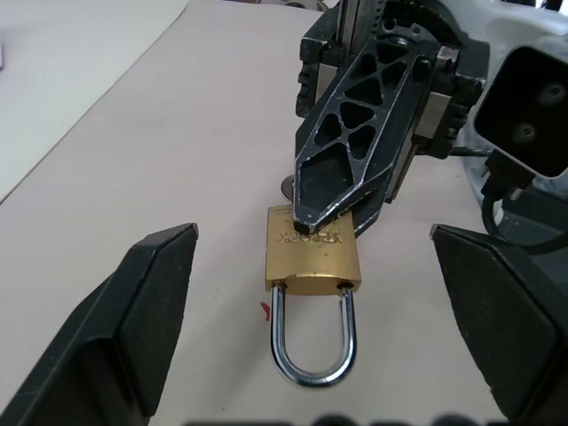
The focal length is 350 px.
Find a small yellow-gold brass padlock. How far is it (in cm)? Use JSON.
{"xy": [318, 262], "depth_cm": 8.8}
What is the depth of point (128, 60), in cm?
44.3
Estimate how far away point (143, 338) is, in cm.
6.6
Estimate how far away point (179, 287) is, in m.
0.089
